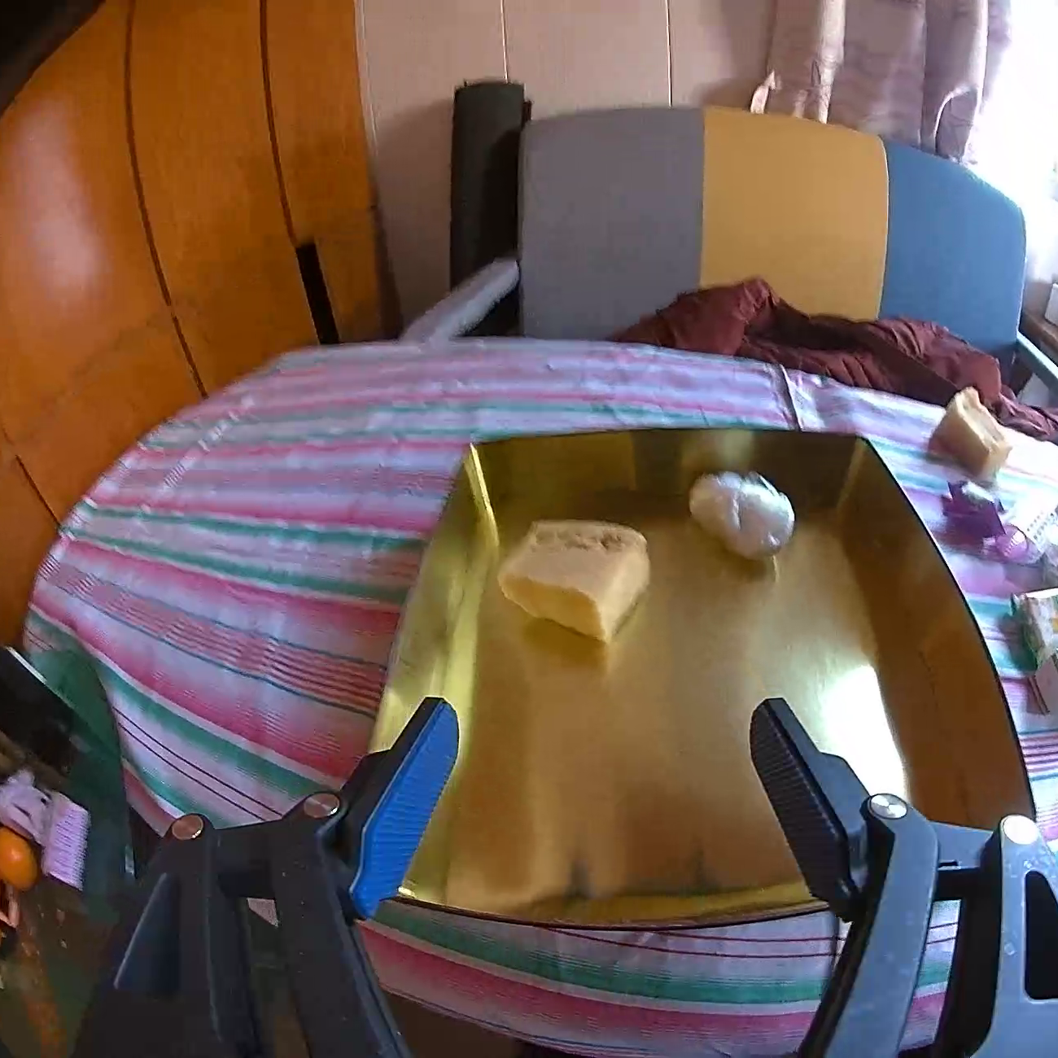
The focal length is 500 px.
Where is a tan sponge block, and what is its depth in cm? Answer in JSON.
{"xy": [574, 574], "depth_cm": 25.5}
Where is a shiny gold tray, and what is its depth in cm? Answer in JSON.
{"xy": [602, 795], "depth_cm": 21.5}
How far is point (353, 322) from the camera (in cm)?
105.4
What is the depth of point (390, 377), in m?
0.518
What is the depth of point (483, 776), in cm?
22.2
